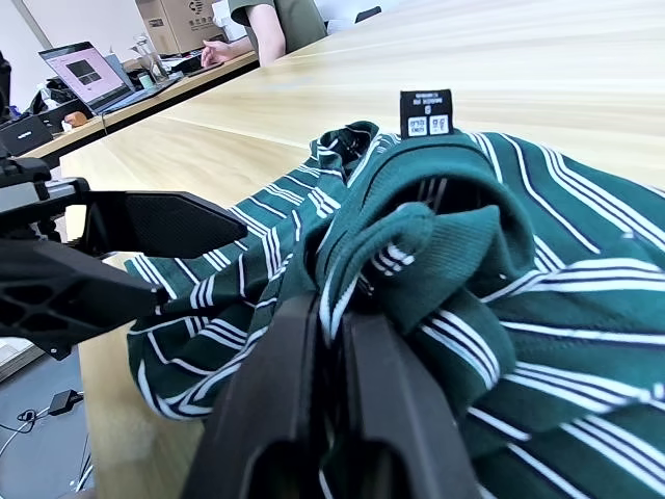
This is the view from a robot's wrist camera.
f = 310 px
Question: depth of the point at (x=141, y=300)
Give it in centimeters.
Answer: About 10.2 centimeters.

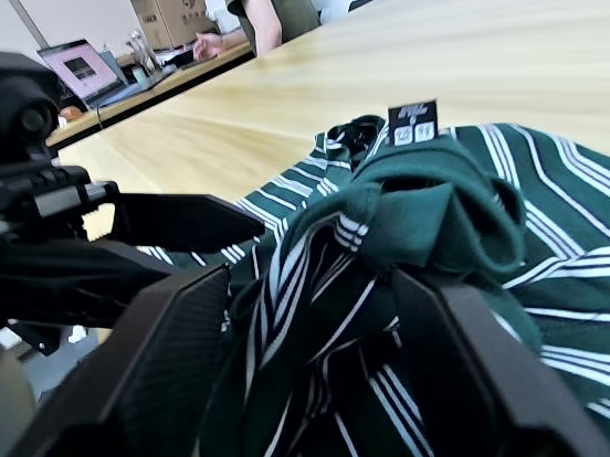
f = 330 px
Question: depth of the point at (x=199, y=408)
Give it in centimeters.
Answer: About 8.0 centimeters.

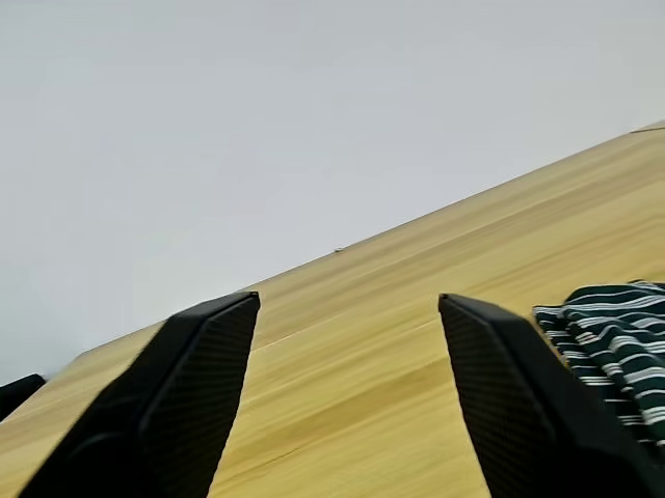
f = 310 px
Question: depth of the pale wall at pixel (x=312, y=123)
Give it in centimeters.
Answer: About 68.2 centimeters.

